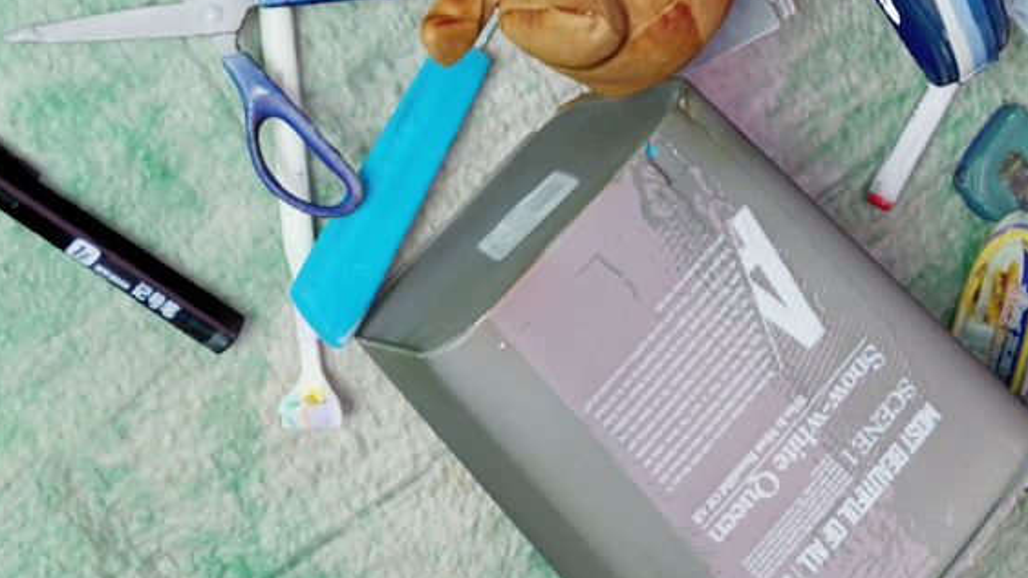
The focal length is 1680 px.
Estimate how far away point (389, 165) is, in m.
0.705
